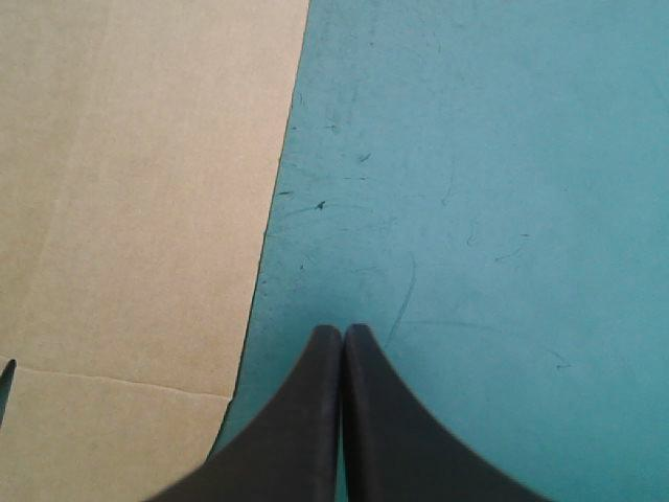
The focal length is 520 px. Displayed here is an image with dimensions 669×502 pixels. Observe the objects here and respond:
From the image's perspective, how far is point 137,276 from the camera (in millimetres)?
247

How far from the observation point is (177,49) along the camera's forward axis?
0.268 meters

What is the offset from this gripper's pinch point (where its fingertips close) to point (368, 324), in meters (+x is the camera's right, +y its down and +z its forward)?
(0.015, 0.015, 0.126)

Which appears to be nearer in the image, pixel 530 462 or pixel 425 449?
pixel 425 449

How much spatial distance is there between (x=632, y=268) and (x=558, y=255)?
0.037 meters

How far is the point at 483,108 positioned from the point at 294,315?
143mm

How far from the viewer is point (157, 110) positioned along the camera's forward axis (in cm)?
26.2

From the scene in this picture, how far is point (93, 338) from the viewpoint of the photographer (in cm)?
24.1

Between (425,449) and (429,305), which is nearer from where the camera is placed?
(425,449)

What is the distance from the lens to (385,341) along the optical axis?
0.247m

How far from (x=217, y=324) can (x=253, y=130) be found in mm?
98

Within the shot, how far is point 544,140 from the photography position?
0.266 metres

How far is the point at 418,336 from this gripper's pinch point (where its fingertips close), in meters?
0.133

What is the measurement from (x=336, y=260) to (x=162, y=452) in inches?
4.57

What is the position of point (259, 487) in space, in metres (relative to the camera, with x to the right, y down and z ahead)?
(-0.009, 0.031, 0.061)

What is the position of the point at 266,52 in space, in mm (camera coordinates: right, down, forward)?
(-35, -90, 270)

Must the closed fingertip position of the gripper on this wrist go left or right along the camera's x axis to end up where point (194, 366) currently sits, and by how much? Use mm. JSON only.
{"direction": "left", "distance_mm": 66}

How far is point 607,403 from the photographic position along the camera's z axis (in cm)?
24.5

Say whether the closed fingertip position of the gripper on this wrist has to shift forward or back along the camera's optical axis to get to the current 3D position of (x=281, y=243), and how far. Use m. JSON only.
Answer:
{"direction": "forward", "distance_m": 0.131}

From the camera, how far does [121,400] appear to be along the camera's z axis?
23.6 cm

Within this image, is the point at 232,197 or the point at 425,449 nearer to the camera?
the point at 425,449

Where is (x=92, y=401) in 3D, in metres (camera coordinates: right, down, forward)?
(-0.109, 0.079, 0.236)

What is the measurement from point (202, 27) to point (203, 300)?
14.1cm

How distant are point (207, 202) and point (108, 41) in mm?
100

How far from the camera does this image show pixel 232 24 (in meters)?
0.272
